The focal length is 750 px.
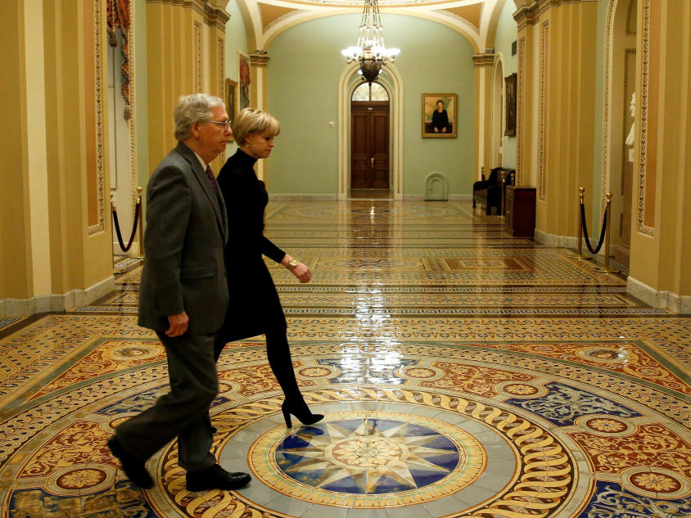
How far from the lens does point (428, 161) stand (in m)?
20.6

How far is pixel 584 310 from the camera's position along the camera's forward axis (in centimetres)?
686

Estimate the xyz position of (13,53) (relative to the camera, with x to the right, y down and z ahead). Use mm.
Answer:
(-2849, -1767, 6449)

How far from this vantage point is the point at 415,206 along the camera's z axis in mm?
18649

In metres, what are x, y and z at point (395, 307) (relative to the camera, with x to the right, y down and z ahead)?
(0.48, 0.45, 7.01)

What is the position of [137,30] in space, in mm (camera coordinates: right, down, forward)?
(-2906, -3205, 10455)

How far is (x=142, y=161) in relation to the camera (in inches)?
425

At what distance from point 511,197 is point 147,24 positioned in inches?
255

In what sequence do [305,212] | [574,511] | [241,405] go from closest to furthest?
[574,511] < [241,405] < [305,212]

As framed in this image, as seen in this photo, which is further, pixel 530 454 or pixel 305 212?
pixel 305 212

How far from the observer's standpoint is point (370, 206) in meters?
18.5

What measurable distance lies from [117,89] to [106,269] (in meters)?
3.39

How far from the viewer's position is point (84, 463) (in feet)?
11.8

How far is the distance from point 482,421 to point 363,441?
2.34 feet

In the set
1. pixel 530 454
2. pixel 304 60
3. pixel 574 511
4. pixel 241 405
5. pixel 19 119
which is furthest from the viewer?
pixel 304 60

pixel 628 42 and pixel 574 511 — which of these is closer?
pixel 574 511

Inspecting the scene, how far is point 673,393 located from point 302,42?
693 inches

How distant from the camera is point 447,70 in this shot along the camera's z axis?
66.7 ft

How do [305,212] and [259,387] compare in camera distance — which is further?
[305,212]

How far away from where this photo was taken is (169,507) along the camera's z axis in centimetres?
315

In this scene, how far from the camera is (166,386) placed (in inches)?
187

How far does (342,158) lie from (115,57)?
1116 cm

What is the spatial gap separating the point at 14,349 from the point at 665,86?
5.87m
